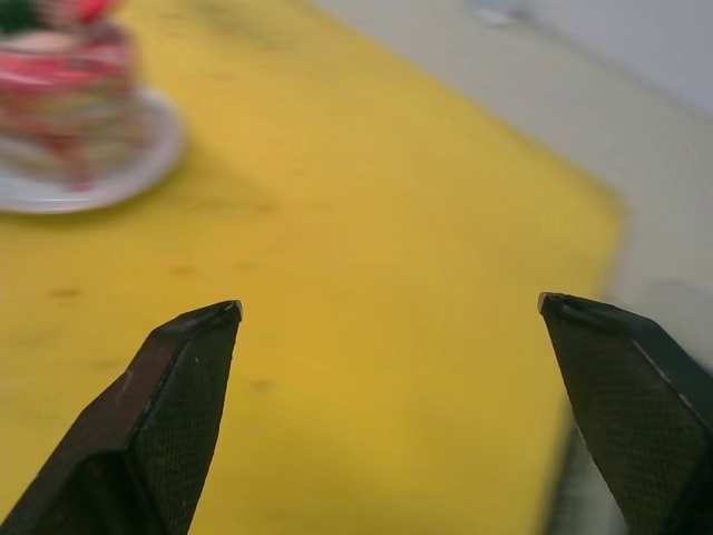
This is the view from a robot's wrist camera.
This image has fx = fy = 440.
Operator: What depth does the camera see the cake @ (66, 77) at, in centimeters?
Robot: about 18.7cm
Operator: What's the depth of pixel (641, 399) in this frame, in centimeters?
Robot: about 6.7cm
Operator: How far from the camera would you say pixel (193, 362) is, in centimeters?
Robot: about 7.5cm
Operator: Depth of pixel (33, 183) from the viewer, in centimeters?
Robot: about 21.7cm
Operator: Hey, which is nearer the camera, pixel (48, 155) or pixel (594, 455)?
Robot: pixel (594, 455)
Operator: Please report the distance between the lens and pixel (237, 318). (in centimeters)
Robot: about 10.0cm
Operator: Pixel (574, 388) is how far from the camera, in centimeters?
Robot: about 9.0cm
